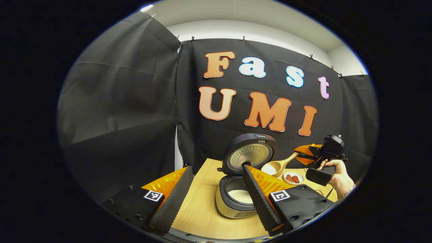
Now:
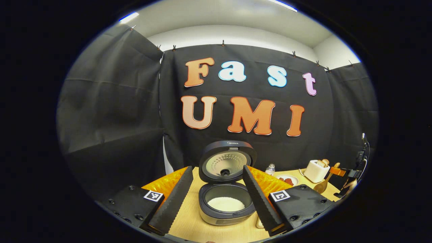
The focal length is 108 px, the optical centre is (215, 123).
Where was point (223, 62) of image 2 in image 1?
[243, 57]
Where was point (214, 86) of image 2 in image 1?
[234, 79]
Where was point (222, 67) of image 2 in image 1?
[242, 62]
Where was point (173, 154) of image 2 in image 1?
[185, 144]
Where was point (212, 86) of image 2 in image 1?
[232, 80]
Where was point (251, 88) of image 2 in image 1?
[270, 85]
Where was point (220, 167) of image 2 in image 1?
[242, 160]
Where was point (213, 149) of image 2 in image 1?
[244, 140]
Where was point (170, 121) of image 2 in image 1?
[185, 111]
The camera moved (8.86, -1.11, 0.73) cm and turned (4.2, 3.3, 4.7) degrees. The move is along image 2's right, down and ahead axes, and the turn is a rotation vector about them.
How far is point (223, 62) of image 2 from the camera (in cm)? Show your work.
Same point in image 1: (243, 57)
Lens distortion: too large to triangulate
Depth ≈ 82.9 cm
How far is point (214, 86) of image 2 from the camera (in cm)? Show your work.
Same point in image 1: (234, 79)
Lens distortion: too large to triangulate
Depth ≈ 85.8 cm
